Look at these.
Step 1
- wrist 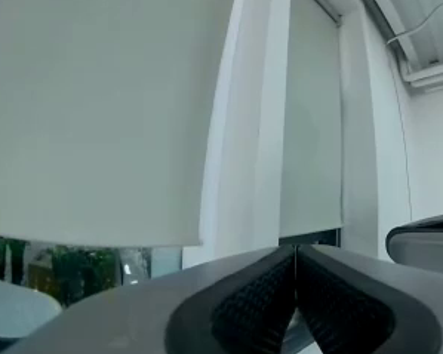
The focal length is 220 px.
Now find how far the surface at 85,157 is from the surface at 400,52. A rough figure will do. 286 cm.
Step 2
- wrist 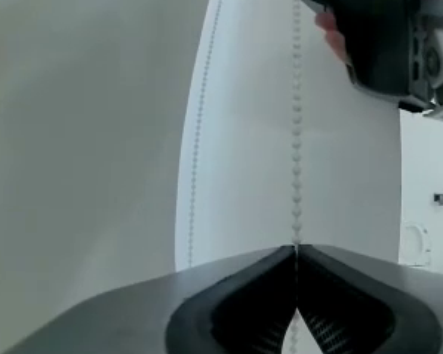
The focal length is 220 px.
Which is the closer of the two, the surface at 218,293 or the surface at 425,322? The surface at 425,322.
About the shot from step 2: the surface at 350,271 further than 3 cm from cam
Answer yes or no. Yes.
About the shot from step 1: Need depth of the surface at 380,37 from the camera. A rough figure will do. 139 cm.
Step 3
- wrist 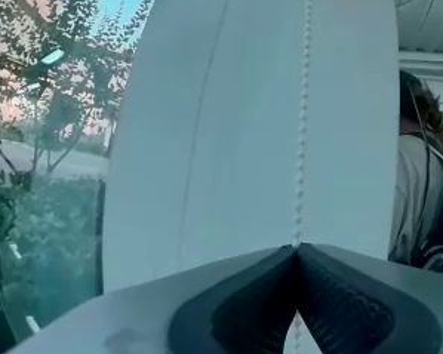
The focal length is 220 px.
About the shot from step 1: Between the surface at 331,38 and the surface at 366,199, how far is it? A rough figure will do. 111 cm.
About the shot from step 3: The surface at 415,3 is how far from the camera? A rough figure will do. 116 cm.
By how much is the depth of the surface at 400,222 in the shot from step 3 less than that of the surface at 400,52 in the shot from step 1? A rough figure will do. 128 cm.
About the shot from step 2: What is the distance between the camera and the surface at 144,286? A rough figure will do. 8 cm.
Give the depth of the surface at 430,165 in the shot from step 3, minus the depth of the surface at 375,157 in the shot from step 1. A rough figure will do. -67 cm.
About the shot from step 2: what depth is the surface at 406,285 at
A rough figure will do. 5 cm.
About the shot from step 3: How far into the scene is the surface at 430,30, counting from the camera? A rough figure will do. 136 cm.
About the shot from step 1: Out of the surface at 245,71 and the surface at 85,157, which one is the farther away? The surface at 245,71.
